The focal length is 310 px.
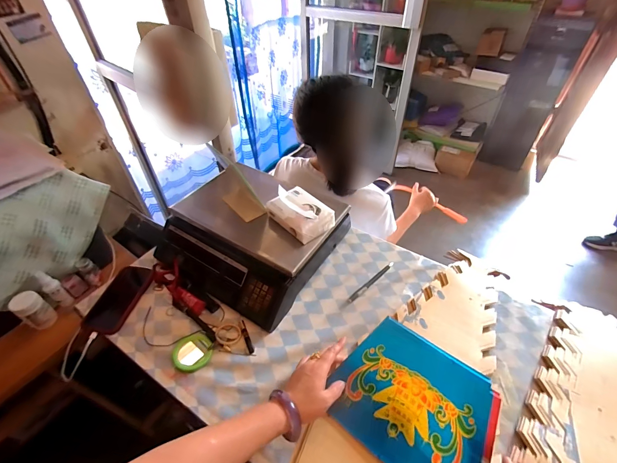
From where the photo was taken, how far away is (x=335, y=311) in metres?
0.63

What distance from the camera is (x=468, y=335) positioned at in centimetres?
58.4

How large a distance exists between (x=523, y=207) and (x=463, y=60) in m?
1.19

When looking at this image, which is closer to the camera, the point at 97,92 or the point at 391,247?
the point at 391,247

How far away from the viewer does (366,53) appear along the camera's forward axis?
7.448 ft

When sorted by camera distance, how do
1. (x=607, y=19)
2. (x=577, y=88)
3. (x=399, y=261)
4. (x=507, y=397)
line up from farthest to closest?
(x=577, y=88) > (x=607, y=19) > (x=399, y=261) > (x=507, y=397)

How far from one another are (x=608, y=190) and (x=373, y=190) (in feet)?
6.35

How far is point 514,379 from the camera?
53.7cm

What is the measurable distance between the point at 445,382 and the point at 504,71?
250.9 centimetres

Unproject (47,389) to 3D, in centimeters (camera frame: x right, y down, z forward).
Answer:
(-69.4, 42.1, 82.3)

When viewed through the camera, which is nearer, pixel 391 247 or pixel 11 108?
pixel 391 247

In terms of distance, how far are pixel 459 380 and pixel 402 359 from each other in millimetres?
85

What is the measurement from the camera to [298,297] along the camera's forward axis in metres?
0.65

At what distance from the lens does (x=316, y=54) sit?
7.771ft

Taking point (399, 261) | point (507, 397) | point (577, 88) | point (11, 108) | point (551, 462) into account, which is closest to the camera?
point (551, 462)

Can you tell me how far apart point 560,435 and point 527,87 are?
8.484 feet

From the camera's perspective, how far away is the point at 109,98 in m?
1.38

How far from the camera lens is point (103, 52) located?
4.151 ft

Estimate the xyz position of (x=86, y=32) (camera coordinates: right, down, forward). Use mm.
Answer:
(-844, -757, 1178)

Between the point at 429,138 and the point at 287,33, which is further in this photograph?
the point at 429,138

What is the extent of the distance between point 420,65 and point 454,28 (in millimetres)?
416

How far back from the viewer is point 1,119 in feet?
3.04

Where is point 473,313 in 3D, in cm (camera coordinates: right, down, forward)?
(32.8, 16.3, 61.6)
